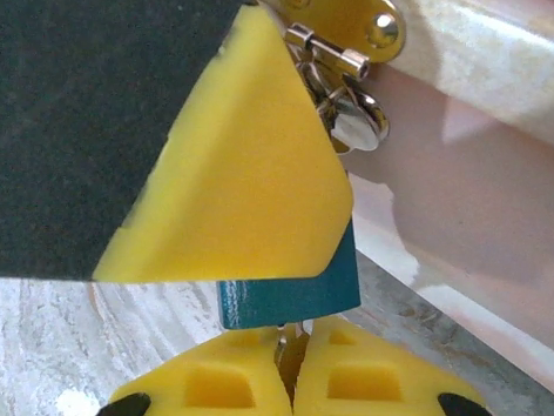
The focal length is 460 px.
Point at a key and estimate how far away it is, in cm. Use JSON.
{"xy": [284, 342], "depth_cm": 8.0}
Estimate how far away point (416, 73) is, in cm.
7.2
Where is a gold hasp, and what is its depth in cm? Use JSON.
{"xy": [340, 9], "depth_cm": 7.4}
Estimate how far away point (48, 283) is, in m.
0.203
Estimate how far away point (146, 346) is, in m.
0.182
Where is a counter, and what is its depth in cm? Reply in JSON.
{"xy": [15, 356], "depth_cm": 19.3}
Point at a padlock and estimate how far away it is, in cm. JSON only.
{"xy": [290, 299], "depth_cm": 7.7}
